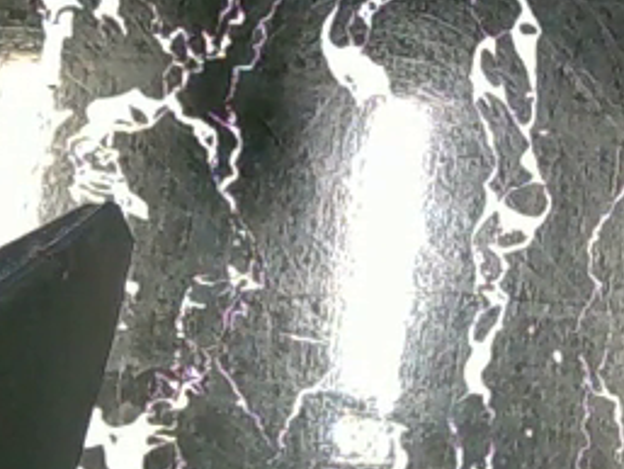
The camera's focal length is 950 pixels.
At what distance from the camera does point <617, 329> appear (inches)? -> 13.9
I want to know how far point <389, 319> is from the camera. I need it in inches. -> 13.4
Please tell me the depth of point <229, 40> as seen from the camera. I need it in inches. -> 12.5
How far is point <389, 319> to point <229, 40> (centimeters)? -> 11.2
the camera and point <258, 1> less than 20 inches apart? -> yes
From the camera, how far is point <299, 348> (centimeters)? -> 33.9
